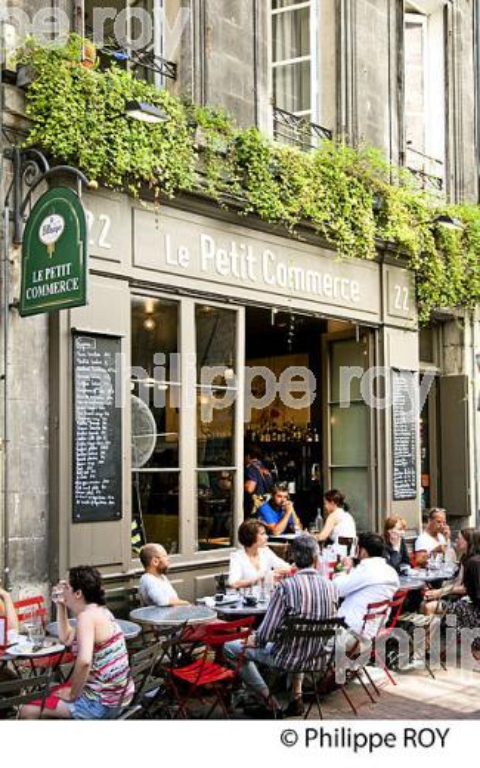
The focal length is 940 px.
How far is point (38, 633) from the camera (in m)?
6.21
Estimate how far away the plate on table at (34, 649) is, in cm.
594.5
